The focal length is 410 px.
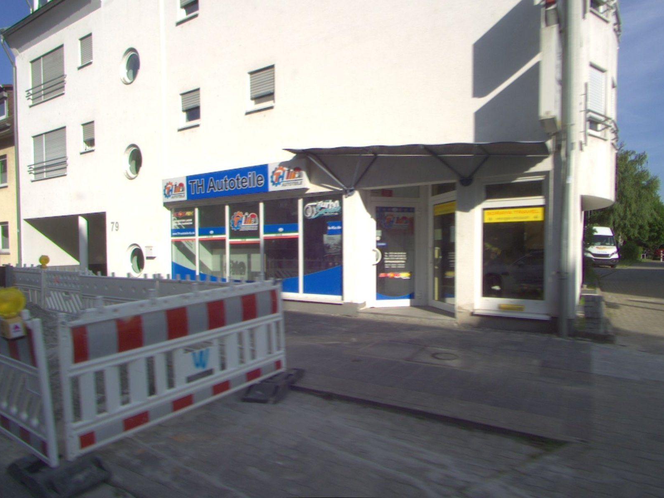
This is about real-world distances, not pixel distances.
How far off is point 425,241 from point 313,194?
263 centimetres

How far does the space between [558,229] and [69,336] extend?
7.57 m

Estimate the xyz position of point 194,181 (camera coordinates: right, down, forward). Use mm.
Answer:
(-3514, -1666, 10460)

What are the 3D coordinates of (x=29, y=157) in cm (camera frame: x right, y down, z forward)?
(-1168, -340, 1575)

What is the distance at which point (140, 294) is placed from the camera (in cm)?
587

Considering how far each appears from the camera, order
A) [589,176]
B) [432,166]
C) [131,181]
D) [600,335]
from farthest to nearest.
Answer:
1. [131,181]
2. [589,176]
3. [432,166]
4. [600,335]

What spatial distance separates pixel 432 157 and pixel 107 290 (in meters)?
5.87

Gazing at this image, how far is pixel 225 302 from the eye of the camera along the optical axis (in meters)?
3.79

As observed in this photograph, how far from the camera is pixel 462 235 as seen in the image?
23.5ft

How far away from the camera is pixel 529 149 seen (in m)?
6.16

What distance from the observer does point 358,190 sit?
27.0ft

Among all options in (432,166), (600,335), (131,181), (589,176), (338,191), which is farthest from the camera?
(131,181)

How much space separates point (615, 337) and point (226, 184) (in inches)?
322

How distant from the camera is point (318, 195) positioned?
29.0ft

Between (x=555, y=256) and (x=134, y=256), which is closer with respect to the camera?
(x=555, y=256)

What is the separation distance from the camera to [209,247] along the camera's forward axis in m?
12.8

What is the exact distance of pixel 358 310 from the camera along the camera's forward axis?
8.22m

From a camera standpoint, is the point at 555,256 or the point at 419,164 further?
the point at 419,164

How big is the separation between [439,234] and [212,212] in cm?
738

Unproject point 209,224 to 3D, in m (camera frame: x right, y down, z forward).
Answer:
(-3.85, -0.74, 12.81)

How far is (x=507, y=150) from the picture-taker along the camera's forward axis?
636 centimetres

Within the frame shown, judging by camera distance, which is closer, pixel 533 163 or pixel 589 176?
pixel 533 163

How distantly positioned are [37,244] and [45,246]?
305 mm
